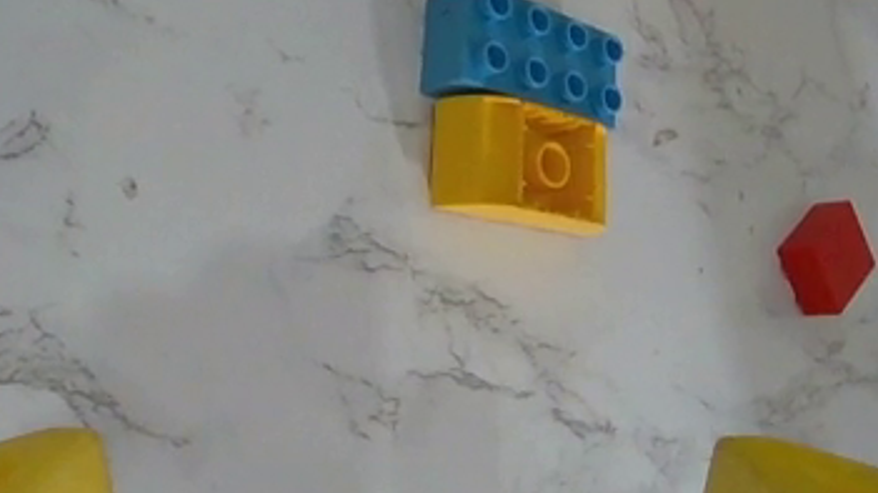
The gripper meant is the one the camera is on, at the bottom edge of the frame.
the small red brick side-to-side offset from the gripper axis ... 16.0 centimeters to the right.
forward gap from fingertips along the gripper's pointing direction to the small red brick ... 24.8 centimeters.
